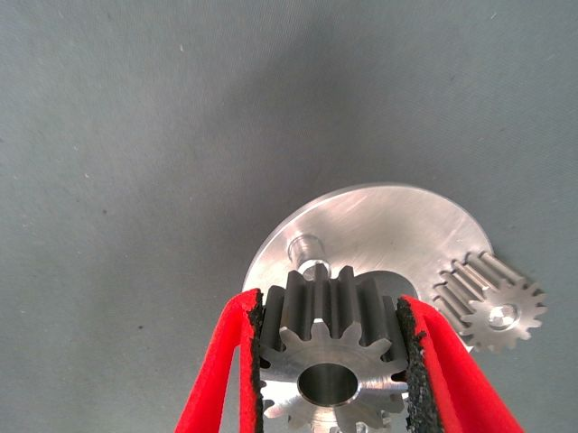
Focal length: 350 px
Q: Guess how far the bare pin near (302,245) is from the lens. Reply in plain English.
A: Roughly 15 centimeters from the viewpoint.
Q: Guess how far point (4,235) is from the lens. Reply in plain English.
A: Roughly 15 centimeters from the viewpoint.
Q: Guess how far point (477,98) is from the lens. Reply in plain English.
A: Roughly 15 centimeters from the viewpoint.
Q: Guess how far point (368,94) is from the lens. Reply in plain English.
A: Roughly 15 centimeters from the viewpoint.
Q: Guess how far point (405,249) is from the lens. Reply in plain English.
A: Roughly 17 centimeters from the viewpoint.
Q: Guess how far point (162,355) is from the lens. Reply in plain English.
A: Roughly 18 centimeters from the viewpoint.
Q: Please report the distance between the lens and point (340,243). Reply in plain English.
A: 16 centimeters, roughly.
